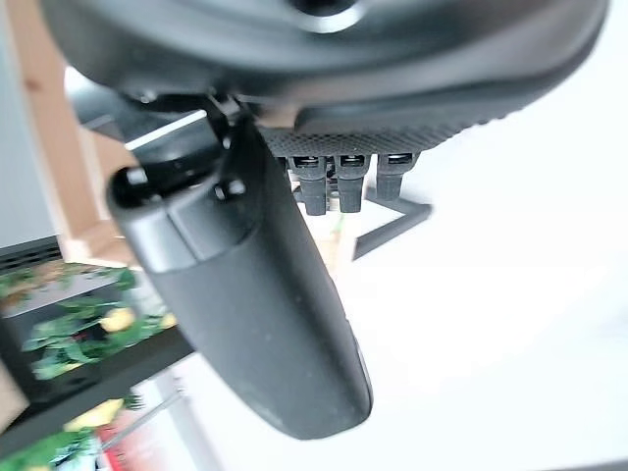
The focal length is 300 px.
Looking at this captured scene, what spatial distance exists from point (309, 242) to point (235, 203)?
0.081 ft

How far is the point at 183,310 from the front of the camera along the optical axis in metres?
0.072

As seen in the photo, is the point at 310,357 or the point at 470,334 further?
the point at 470,334

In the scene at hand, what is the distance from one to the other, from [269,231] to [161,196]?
2.3 cm

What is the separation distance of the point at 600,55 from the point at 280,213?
604 millimetres

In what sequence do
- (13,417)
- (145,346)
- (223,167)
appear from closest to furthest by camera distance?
(223,167), (13,417), (145,346)

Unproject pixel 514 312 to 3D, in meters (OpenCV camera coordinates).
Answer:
(0.407, 0.139, 0.596)

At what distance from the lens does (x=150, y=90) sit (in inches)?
2.11

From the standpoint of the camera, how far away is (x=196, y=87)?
0.175 feet

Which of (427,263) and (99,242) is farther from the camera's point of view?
(427,263)

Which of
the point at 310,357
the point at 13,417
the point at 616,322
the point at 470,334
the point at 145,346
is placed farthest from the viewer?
the point at 470,334

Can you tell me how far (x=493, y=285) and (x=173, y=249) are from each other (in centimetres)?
68.6

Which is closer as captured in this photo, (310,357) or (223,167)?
(223,167)

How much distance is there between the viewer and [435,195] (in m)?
0.640

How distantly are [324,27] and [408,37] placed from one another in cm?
1.2

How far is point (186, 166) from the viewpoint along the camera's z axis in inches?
2.40

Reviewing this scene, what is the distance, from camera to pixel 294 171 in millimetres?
125

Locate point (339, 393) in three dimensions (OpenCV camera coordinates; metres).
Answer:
(0.008, 0.048, 0.094)

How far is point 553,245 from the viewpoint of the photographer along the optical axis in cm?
52.1

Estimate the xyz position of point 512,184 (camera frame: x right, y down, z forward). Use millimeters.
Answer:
(363, -107, 539)

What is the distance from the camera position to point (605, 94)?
42.3 cm

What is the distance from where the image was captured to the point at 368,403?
0.106 metres

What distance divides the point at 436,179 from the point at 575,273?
0.969 ft
